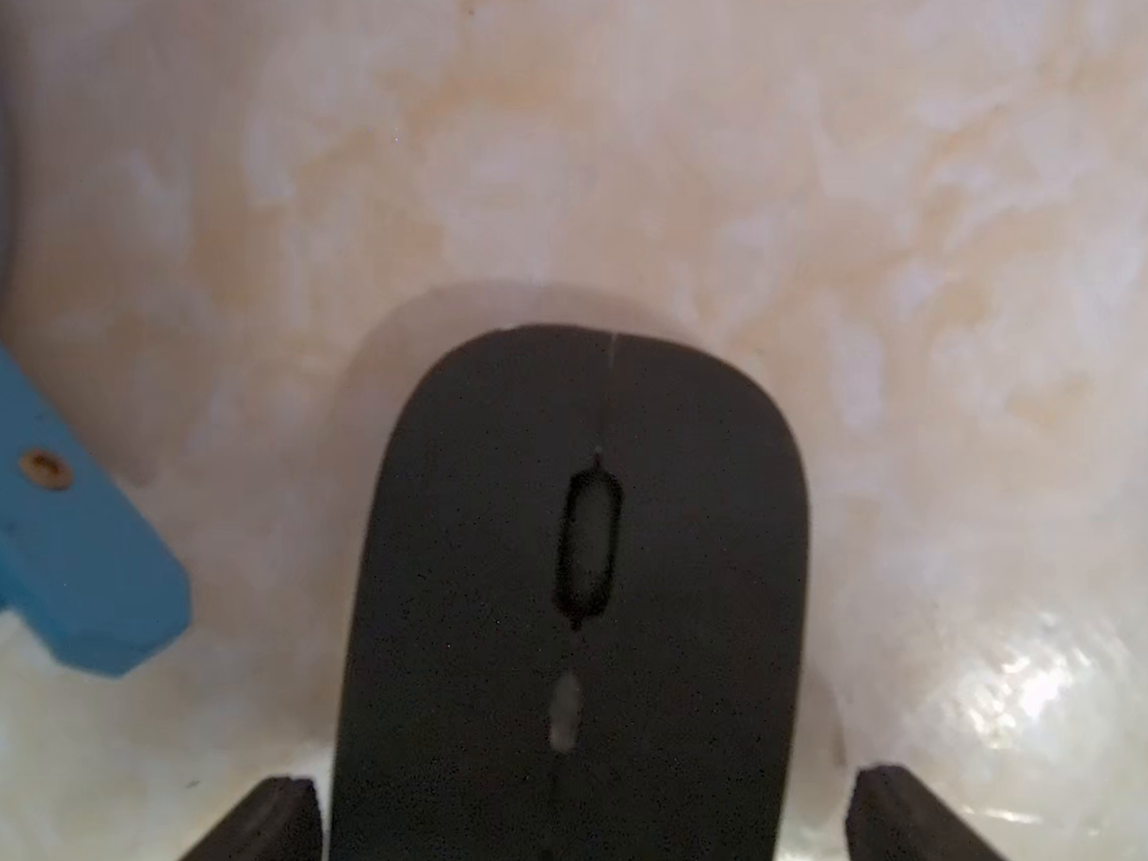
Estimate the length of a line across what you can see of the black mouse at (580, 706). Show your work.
Physical size ≈ 5.7 cm
Endpoints: (345, 677), (791, 732)
Size in the image = sqrt((791 - 345)^2 + (732 - 677)^2) = 449 px
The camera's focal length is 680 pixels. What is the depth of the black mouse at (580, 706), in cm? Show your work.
Distance from the camera = focal length * physical size / size in the image = 680 * 5.7 / 449 = 8.6 cm
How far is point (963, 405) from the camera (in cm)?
10.0
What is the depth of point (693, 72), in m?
0.098
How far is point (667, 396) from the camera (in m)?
0.086
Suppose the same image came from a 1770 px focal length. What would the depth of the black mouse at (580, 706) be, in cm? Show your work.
Distance from the camera = focal length * physical size / size in the image = 1770 * 5.7 / 449 = 22.5 cm
